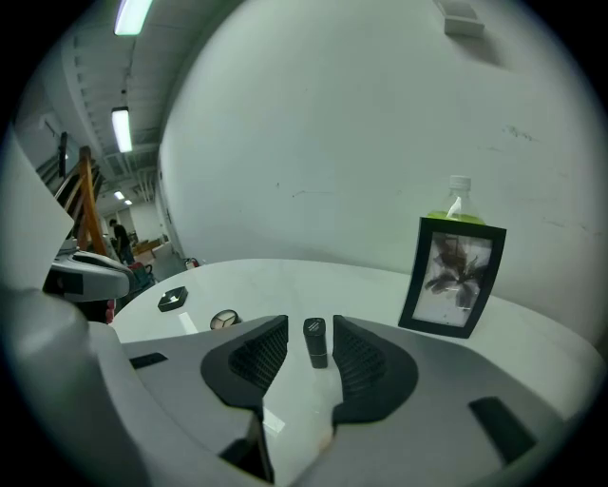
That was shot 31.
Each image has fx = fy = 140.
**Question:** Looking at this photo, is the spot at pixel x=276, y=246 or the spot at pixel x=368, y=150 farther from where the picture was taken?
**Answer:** the spot at pixel x=276, y=246

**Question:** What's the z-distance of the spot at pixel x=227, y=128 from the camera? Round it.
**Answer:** 46 centimetres

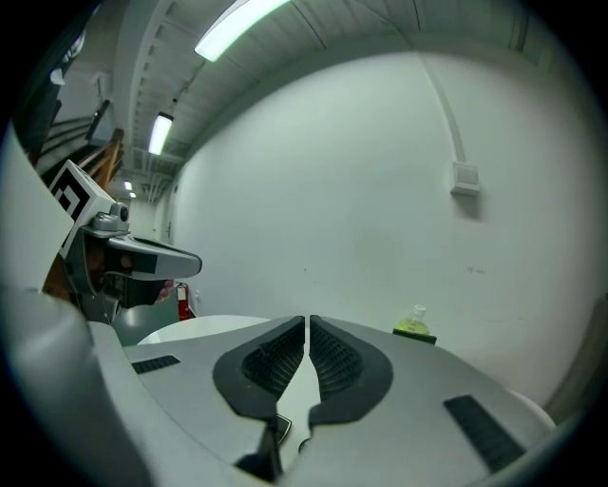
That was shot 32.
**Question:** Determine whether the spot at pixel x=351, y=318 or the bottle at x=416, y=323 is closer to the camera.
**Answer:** the bottle at x=416, y=323

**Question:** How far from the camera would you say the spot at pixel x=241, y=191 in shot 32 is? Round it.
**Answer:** 85 centimetres

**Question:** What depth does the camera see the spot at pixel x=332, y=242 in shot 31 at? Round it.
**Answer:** 38 centimetres

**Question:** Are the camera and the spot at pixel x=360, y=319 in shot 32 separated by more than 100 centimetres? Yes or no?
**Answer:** no

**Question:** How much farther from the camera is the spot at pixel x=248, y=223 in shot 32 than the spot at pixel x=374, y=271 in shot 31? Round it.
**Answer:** 48 centimetres

